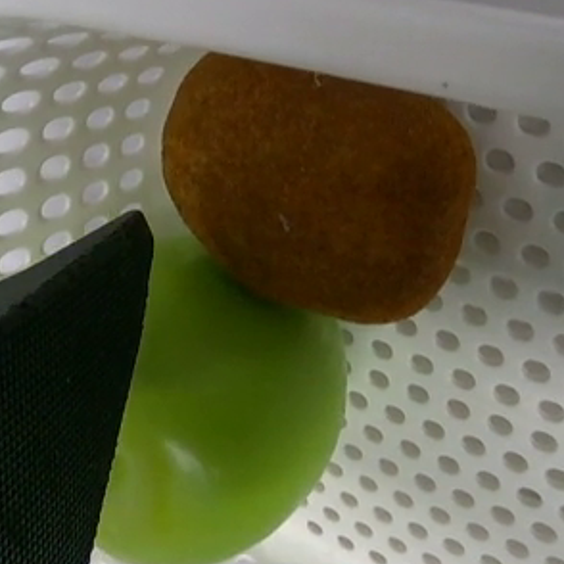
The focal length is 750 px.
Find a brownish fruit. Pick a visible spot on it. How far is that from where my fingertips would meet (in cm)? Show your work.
Where the fingertips would meet: at (355, 283), depth ≈ 14.9 cm
Brownish fruit: at (325, 185), depth ≈ 13.9 cm
Ahead = object depth − fingertip depth = 13.9 − 14.9 = -1.0 cm
Right of the fingertips ≈ -0.6 cm
Down from the fingertips ≈ -1.9 cm
Total distance = √(ahead² + right² + down²) = √((-1.0)² + (-0.6)² + (-1.9)²) = 2.2 cm
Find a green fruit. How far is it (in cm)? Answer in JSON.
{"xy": [235, 403], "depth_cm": 15.9}
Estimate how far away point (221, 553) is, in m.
0.169
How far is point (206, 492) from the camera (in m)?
0.159
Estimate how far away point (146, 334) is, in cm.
15.8
